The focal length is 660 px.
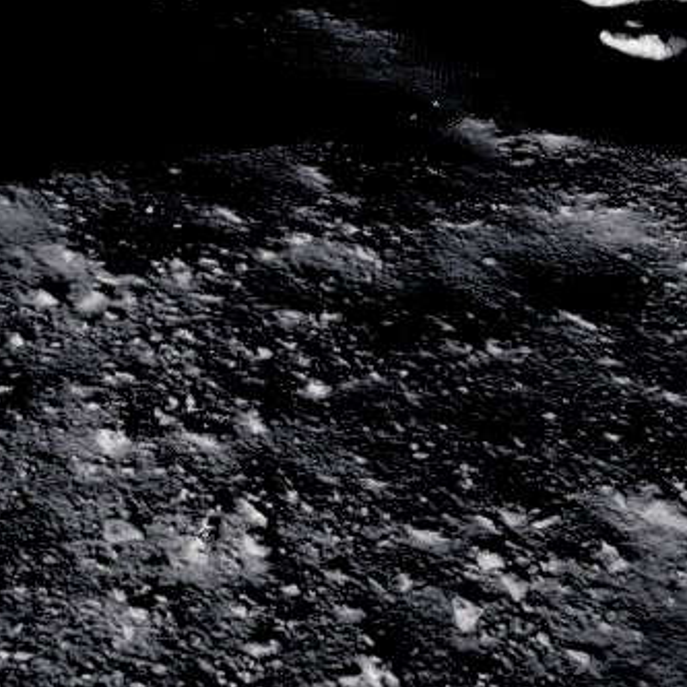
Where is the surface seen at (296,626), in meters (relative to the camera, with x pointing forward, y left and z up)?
(1.63, 0.09, -0.63)

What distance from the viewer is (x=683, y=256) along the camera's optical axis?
7.75 ft

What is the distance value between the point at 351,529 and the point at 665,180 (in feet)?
6.59

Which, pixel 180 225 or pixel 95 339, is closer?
pixel 95 339

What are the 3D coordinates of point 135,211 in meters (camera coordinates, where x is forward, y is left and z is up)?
(2.67, 0.80, 0.54)

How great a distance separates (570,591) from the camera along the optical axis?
164 centimetres

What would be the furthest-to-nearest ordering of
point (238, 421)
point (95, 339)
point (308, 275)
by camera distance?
point (308, 275) > point (95, 339) > point (238, 421)

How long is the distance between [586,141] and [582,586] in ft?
6.84

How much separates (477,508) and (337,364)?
0.63m

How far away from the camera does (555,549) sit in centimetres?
170

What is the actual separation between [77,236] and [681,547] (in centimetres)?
226

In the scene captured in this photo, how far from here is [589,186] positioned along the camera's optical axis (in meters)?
2.68

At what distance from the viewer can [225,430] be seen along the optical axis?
199 cm

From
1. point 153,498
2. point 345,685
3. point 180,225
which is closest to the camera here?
point 345,685

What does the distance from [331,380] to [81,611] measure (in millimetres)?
839

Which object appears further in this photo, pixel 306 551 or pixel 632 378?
pixel 632 378

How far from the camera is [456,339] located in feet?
7.13

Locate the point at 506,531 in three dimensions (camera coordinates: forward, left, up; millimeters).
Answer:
(1742, -432, -475)

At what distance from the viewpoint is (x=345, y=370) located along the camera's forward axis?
6.92ft

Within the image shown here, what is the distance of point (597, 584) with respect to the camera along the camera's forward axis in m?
1.64

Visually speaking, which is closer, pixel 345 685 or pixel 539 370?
pixel 345 685

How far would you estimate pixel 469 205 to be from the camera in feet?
8.69

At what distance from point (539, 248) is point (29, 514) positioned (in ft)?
6.00
